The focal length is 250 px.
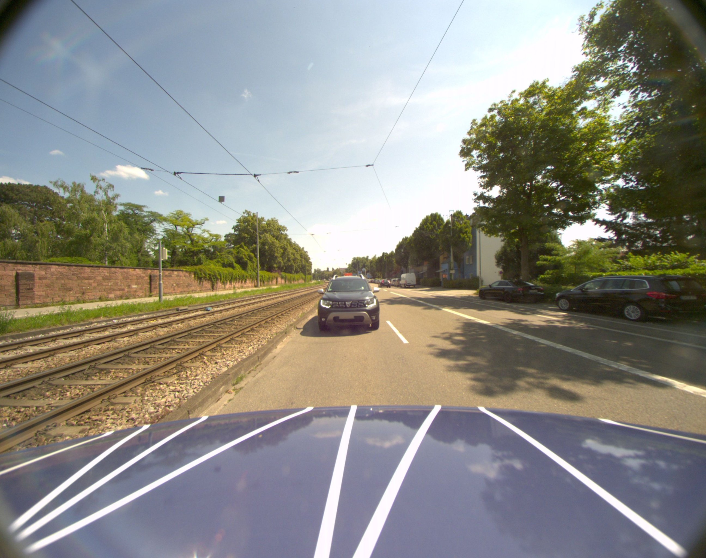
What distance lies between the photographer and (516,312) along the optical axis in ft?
39.0

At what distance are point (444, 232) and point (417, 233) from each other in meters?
9.27

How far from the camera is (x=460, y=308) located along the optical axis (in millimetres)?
12851

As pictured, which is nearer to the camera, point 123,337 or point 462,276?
point 123,337

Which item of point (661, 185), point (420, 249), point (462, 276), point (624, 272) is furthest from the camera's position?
point (420, 249)

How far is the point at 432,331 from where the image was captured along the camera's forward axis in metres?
7.51

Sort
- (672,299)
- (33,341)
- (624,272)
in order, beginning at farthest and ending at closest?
1. (624,272)
2. (672,299)
3. (33,341)

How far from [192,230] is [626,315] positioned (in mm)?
61390

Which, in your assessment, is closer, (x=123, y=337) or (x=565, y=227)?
(x=123, y=337)

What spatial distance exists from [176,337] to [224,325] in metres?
1.76

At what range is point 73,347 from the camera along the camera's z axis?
251 inches

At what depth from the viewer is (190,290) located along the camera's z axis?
22.0m

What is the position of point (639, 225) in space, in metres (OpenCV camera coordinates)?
(28.72, -5.63, 24.96)

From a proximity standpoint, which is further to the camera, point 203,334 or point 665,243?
point 665,243

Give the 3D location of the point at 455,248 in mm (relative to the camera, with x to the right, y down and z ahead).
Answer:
(14032, -4660, 34546)

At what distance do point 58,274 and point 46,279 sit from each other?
1.74 feet

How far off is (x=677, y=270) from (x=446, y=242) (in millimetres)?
22519

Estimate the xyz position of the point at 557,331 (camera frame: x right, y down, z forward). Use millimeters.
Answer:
(6025, 1471, 7354)

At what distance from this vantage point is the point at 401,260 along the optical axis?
66613 mm

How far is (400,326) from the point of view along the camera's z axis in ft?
27.4

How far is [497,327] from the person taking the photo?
780cm

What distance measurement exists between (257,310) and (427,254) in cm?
3738

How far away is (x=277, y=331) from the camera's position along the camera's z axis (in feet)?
26.0
